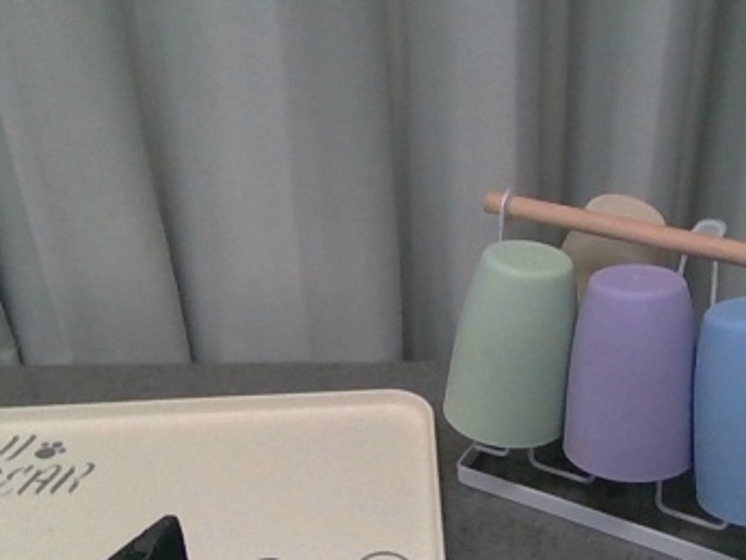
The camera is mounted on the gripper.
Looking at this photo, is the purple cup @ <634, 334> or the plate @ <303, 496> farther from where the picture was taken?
plate
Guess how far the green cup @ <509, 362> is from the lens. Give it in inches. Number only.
19.0
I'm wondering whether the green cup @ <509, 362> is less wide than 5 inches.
yep
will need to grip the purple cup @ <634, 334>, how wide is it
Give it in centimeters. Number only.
6.4
